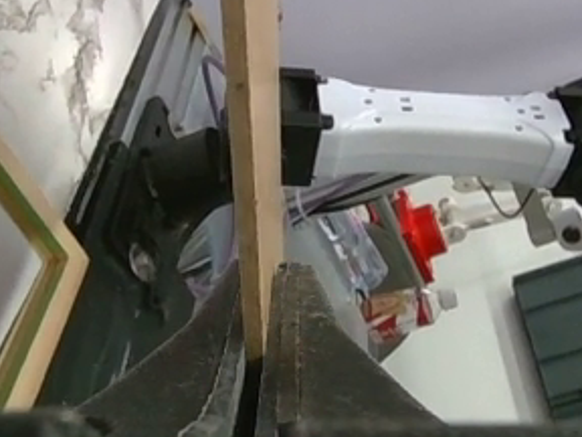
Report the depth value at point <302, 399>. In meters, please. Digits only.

0.08

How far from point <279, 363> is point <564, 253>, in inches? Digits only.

125

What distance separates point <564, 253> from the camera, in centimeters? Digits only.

308

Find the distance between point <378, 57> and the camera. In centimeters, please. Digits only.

91

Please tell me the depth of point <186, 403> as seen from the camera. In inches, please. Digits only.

3

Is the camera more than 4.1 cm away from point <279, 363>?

Yes.

